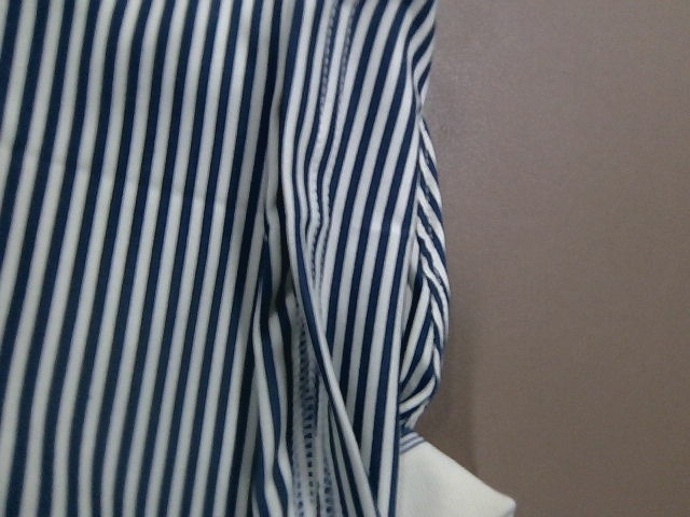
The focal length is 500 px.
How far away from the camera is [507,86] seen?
0.189 m

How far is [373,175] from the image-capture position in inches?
6.14

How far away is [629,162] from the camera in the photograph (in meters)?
0.206

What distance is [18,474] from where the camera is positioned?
127mm

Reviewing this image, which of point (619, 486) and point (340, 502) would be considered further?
point (619, 486)

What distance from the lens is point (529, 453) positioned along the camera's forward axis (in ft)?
0.584

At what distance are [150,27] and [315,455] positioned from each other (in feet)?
0.435

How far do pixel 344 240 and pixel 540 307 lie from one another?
8.3 cm

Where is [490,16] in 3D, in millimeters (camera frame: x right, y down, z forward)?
(54, -91, 189)

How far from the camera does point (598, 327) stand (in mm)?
194

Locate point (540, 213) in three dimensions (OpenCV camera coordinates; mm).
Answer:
(74, -16, 189)

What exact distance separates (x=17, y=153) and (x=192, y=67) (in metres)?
0.052

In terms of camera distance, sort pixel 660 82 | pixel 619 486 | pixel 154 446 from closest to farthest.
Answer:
pixel 154 446, pixel 619 486, pixel 660 82

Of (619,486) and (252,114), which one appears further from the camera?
(619,486)

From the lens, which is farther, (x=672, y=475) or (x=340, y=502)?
(x=672, y=475)

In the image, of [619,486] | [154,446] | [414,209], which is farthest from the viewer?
[619,486]

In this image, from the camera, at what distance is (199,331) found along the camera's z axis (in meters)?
0.143

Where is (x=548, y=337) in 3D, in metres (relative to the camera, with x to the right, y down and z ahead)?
(0.075, 0.030, 0.185)

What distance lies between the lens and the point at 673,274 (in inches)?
8.26

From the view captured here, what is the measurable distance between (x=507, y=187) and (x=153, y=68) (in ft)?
0.413

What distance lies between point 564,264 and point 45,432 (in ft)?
0.585

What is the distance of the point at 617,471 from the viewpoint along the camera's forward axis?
191 mm
